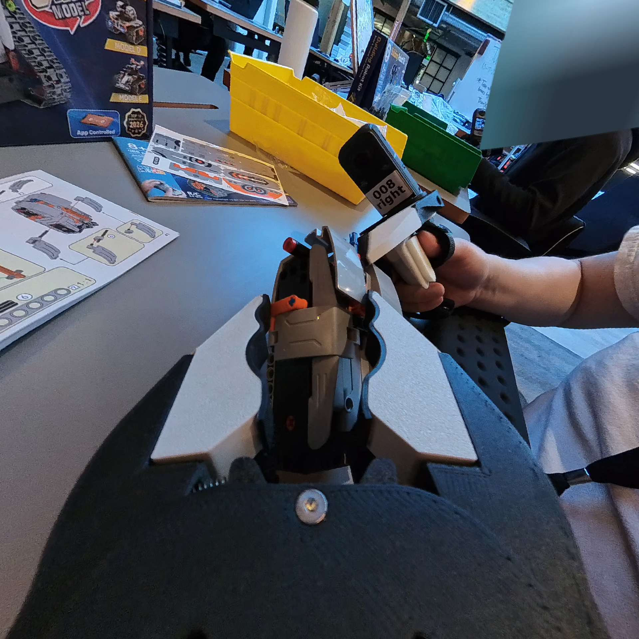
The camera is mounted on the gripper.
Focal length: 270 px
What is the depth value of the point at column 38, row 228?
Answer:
19.3 centimeters
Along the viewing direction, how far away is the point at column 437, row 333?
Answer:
26.9 centimeters
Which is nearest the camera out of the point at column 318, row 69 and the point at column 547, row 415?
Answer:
the point at column 547, row 415
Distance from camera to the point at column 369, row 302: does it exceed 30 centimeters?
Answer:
no
